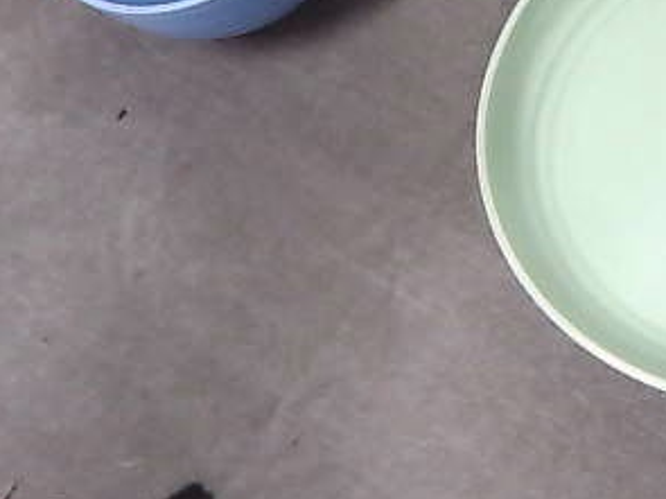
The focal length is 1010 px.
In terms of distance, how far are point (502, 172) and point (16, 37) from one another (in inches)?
9.84

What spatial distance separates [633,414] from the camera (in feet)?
1.052

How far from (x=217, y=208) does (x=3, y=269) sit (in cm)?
9.6

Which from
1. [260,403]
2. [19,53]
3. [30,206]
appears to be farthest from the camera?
[19,53]

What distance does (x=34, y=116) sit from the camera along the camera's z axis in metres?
0.465

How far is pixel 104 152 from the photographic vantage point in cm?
44.3

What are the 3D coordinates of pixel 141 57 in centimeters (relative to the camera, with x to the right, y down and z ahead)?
(-8.1, -8.2, 45.5)

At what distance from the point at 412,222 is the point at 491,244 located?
3.2 cm

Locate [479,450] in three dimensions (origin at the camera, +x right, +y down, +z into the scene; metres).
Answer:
(0.049, 0.067, 0.336)

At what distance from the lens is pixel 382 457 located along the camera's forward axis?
34.8cm

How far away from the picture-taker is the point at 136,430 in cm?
38.9

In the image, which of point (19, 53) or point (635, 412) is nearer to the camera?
point (635, 412)

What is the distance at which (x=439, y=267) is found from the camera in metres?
0.366

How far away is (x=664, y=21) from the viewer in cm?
36.1

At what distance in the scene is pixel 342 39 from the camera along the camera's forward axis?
41.8 cm

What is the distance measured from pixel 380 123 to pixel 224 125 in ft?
0.221

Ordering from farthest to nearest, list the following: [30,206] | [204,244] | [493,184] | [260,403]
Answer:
[30,206]
[204,244]
[260,403]
[493,184]

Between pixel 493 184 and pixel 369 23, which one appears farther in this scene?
pixel 369 23

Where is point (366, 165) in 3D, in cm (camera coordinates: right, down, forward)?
(1.3, -3.2, 39.2)

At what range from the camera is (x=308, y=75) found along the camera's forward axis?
41.8cm

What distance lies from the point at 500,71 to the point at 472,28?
42 millimetres

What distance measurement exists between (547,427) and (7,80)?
291 millimetres

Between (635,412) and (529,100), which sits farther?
(529,100)
